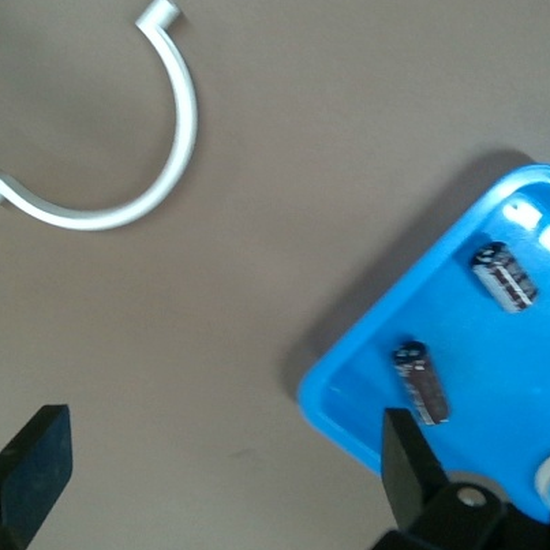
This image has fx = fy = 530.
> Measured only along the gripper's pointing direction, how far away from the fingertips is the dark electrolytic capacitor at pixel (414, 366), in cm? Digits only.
23
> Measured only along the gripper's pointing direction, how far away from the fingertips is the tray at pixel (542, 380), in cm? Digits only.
26
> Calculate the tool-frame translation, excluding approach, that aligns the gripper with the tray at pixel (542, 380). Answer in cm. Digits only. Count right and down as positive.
[+24, +8]
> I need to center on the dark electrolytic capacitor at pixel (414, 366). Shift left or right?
right
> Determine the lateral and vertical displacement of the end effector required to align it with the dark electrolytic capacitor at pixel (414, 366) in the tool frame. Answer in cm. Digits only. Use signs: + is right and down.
[+13, +6]
